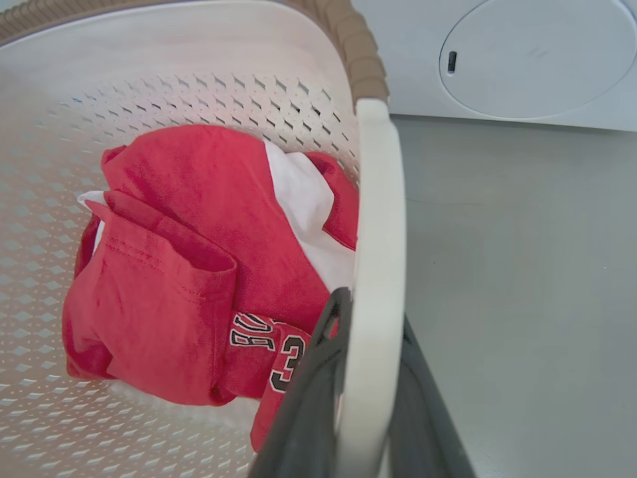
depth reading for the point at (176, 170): 18.6 centimetres
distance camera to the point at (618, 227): 18.7 centimetres
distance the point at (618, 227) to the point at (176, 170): 27.2 centimetres
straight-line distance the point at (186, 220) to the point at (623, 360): 27.6 centimetres
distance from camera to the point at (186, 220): 18.3 centimetres
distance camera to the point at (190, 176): 18.4 centimetres
